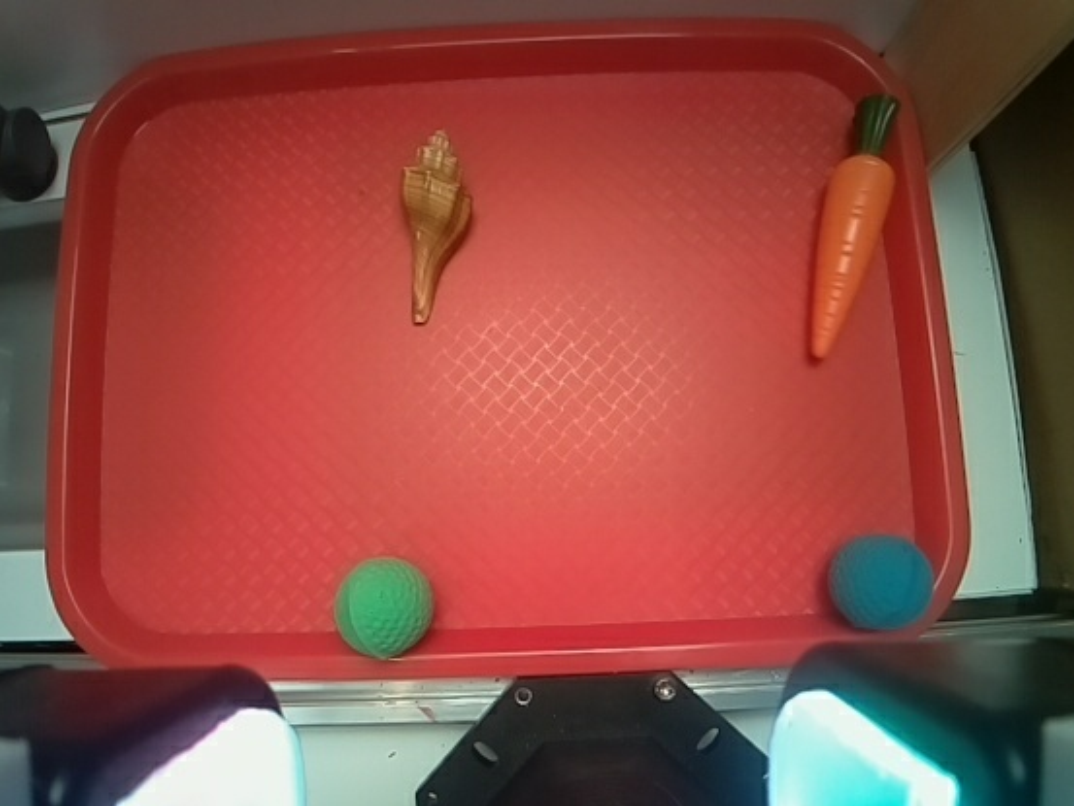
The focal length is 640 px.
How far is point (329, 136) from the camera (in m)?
0.326
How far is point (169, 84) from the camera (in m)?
0.321
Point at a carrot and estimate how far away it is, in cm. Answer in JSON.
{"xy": [849, 232], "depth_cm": 29.6}
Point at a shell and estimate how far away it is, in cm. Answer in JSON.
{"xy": [437, 218], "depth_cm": 29.8}
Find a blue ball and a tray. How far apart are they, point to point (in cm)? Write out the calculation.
Blue ball: at (884, 579), depth ≈ 27.2 cm
Tray: at (507, 39), depth ≈ 30.8 cm
Gap in the image plane ≈ 30.9 cm
Depth gap = 30.8 − 27.2 = 3.6 cm
Distance = √(gap in the image plane² + depth gap²) = √(30.9² + 3.6²) = 31.1 cm
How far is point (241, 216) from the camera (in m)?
0.322
